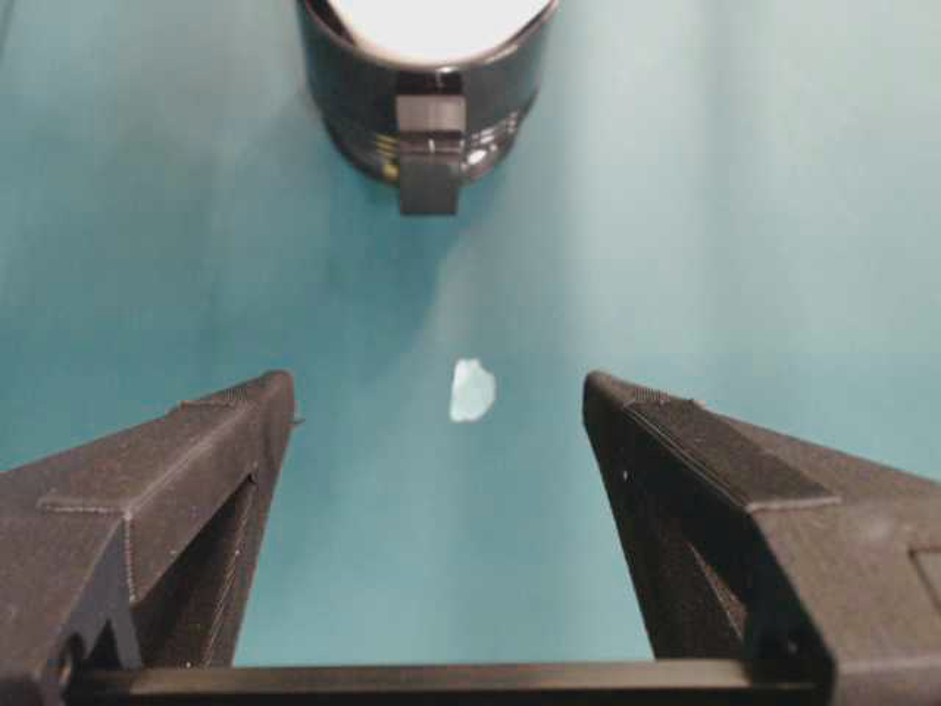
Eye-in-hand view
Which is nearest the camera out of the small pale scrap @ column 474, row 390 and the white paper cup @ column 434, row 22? The white paper cup.
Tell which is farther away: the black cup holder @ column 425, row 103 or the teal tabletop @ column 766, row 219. The teal tabletop.
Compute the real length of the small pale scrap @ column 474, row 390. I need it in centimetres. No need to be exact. 2 cm.
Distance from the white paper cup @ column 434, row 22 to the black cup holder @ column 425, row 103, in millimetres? 19 mm.
